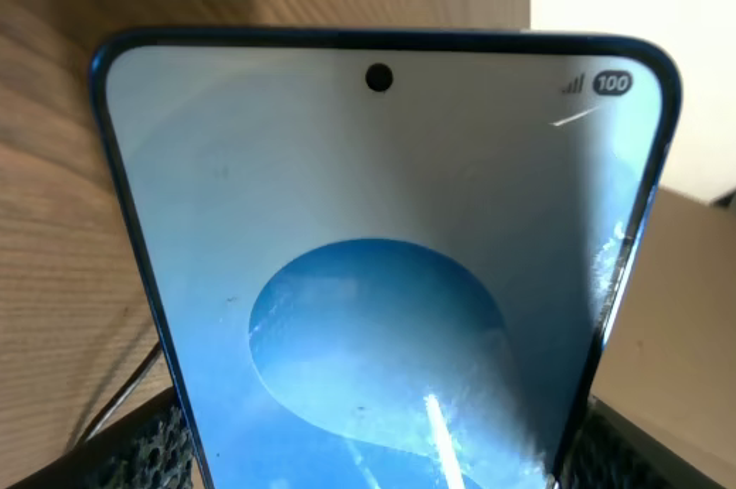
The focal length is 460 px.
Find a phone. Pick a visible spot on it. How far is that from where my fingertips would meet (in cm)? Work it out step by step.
Where the fingertips would meet: at (382, 417), depth ≈ 9.5 cm
Phone: at (388, 183), depth ≈ 6.3 cm
Forward = object depth − fingertip depth = 6.3 − 9.5 = -3.2 cm
Right of the fingertips ≈ 0.1 cm
Down from the fingertips ≈ -4.4 cm
Straight-line distance = √(forward² + right² + down²) = √((-3.2)² + 0.1² + (-4.4)²) = 5.4 cm
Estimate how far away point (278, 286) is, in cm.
7.0
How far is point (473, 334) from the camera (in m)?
0.072
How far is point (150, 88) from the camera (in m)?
0.058
